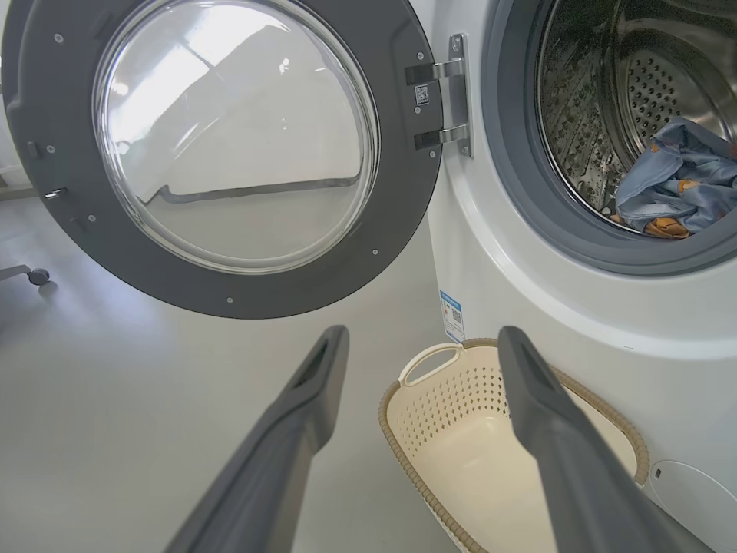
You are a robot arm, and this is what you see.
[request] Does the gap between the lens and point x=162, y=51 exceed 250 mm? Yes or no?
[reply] yes
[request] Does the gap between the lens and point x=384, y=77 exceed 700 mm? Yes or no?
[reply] no
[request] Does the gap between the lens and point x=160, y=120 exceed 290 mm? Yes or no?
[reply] yes
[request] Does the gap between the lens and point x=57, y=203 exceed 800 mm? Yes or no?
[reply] no
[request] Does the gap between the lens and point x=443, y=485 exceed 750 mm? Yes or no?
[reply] no
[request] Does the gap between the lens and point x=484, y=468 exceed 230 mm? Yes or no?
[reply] yes
